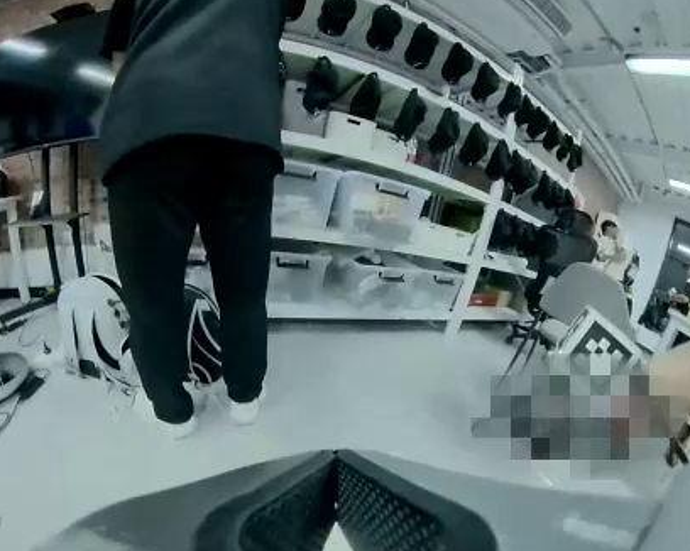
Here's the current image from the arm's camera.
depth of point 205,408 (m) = 0.77
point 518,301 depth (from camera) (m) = 2.21
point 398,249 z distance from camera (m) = 1.43
